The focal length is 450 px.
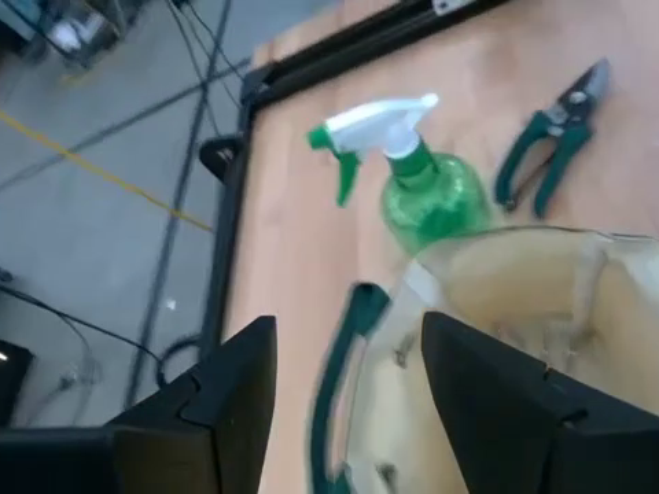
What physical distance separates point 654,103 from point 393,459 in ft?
1.212

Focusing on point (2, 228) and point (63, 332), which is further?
point (2, 228)

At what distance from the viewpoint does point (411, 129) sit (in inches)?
12.71

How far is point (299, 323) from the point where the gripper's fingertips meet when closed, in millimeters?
338

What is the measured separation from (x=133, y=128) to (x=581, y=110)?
3.137 m

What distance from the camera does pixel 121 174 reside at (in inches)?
109.14

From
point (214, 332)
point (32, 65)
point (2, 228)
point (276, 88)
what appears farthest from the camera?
point (32, 65)

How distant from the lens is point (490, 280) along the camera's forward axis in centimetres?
24.0

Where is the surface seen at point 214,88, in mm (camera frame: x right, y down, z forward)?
(-721, -993, 2749)

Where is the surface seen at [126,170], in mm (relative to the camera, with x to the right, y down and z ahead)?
(-1290, -485, 2752)

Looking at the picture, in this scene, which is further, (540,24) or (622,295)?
(540,24)

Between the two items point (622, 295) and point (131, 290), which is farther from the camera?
point (131, 290)

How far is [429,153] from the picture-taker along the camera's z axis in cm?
34.8

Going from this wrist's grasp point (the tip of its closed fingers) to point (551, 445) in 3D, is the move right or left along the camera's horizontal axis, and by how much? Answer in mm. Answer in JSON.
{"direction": "right", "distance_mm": 26}

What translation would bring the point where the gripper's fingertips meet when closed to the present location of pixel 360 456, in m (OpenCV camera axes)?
(0.011, 0.083, 0.108)

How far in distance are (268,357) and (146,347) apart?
195.2 centimetres

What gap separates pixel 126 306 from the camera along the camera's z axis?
2039 mm

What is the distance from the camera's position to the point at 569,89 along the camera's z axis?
0.416 metres

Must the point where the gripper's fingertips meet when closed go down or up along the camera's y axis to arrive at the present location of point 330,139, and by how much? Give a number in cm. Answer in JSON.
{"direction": "up", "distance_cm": 9.4}

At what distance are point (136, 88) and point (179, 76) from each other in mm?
487

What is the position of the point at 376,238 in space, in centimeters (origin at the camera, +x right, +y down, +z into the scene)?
(4.7, -0.9, 45.0)

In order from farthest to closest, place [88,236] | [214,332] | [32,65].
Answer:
[32,65] > [88,236] > [214,332]

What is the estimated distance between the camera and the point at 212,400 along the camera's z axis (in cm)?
6.4

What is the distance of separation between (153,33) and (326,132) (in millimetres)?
4160

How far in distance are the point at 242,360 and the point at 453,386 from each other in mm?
42

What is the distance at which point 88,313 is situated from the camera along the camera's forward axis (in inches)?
84.63

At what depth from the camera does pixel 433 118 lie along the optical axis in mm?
496
